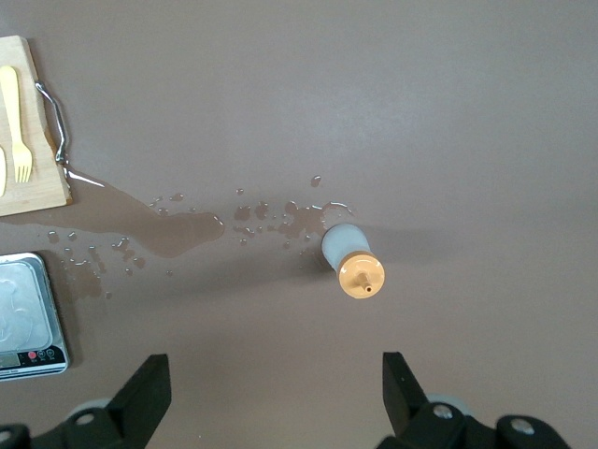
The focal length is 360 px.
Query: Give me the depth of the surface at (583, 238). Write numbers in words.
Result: fifty-seven centimetres
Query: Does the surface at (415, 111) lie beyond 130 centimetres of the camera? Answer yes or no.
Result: no
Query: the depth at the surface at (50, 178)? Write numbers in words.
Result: fifty-three centimetres
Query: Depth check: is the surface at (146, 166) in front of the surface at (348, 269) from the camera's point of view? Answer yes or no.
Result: no
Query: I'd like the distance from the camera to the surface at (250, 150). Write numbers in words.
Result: fifty-five centimetres
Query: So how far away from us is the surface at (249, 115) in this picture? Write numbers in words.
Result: fifty-four centimetres
